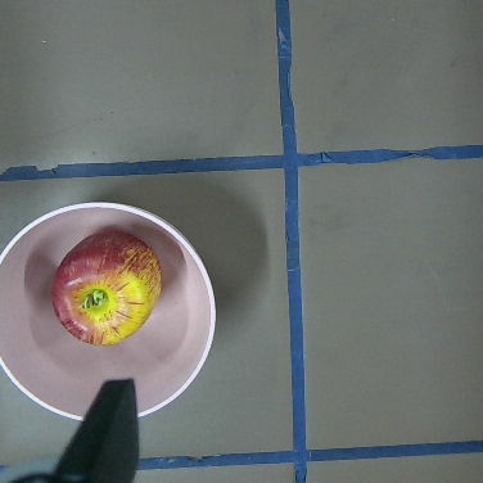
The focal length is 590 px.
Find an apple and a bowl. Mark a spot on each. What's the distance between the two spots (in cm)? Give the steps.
Apple: pixel (108, 278), depth ~ 39.8 cm
Bowl: pixel (59, 370), depth ~ 42.3 cm
Difference across the image ~ 8.2 cm
Depth difference = 42.3 - 39.8 = 2.5 cm
Total distance = sqrt(difference across the image**2 + depth difference**2) = sqrt(8.2**2 + 2.5**2) = 8.6 cm
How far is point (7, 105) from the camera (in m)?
0.438
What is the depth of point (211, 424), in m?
0.473
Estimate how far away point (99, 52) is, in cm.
43.4
